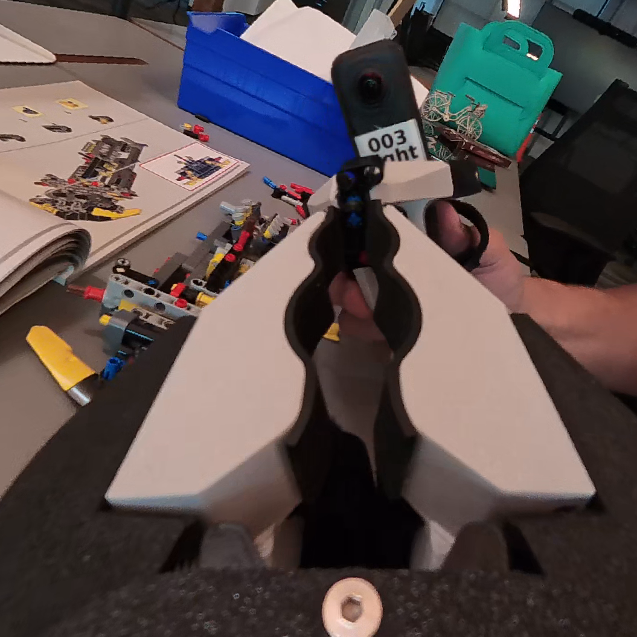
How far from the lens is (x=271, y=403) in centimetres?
8.0

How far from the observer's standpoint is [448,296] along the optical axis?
0.327 ft

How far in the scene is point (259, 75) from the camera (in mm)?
521

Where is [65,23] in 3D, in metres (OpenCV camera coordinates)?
(-0.331, -0.397, 0.643)

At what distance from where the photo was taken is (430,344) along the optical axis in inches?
3.49

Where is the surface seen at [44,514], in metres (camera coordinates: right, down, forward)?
(-0.034, 0.024, 0.068)

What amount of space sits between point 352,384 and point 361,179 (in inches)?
6.96

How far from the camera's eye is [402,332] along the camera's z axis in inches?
3.98

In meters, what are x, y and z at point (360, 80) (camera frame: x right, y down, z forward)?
(0.026, -0.141, 0.270)

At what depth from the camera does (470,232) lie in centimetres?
22.2

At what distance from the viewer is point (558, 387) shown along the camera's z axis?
0.259 feet

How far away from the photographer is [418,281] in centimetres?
10.4

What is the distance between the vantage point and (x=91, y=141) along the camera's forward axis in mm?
410
